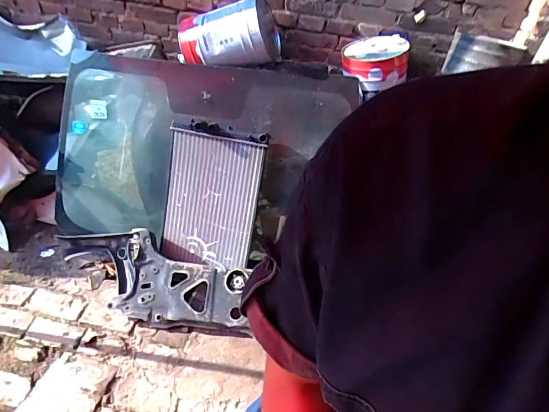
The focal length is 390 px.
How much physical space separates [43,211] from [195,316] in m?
0.994

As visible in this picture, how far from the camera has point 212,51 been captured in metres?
1.503

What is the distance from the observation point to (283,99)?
1.555 meters

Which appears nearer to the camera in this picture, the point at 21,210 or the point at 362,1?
the point at 362,1

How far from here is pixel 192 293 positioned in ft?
5.285

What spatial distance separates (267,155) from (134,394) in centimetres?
101.8

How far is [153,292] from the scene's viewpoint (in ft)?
5.231

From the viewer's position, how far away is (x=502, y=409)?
0.598 feet

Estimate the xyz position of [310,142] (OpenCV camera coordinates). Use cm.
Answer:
(14.8, -25.8, 160.4)

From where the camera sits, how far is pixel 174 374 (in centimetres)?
148.2

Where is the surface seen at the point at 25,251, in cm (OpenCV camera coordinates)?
(-116.1, 21.0, 183.4)

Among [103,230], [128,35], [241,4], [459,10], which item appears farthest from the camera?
[103,230]

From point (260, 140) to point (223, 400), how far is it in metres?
0.977

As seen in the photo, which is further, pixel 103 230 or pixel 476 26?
pixel 103 230

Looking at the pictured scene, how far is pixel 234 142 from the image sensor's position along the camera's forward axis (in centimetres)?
158.4

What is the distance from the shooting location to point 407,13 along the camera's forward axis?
1.563 meters

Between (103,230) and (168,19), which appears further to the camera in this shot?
(103,230)

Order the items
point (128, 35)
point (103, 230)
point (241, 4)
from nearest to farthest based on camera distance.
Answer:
1. point (241, 4)
2. point (128, 35)
3. point (103, 230)

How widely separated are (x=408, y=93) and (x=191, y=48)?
1531mm

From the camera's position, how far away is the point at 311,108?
1593 millimetres

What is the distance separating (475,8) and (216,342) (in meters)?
1.650

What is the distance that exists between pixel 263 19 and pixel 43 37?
95.5 centimetres

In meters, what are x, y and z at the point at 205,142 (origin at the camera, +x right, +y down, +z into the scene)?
(-0.276, -0.254, 1.578)
